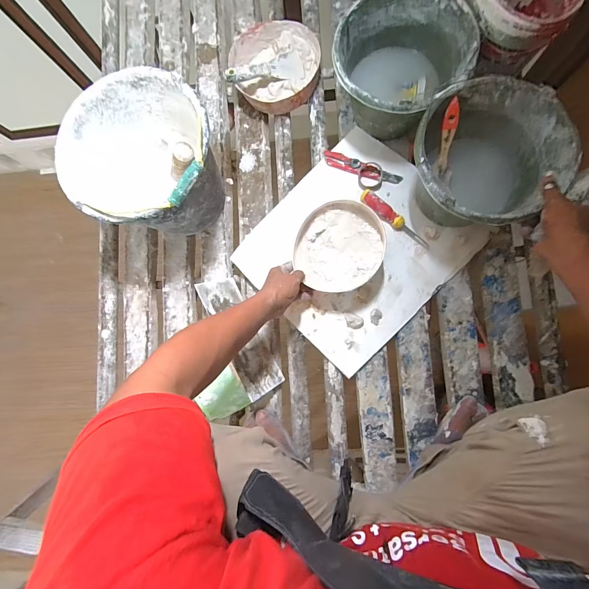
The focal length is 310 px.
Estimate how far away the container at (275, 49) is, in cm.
73.6
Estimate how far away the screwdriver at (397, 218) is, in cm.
66.9
